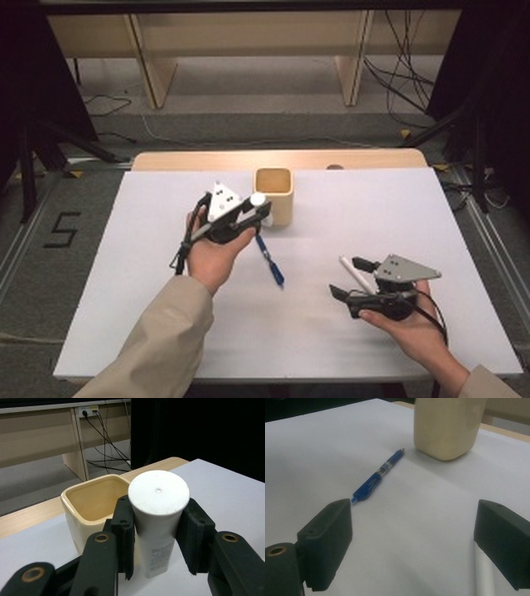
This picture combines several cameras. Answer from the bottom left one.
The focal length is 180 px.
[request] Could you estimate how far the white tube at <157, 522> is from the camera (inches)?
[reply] 3.2 inches
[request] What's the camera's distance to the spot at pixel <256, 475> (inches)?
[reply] 36.6 inches
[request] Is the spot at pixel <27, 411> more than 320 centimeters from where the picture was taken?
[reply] No
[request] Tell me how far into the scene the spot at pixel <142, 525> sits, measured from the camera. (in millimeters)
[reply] 86 millimeters
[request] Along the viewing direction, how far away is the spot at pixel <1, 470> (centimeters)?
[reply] 213.1 centimeters
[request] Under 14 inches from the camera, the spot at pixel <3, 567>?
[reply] Yes
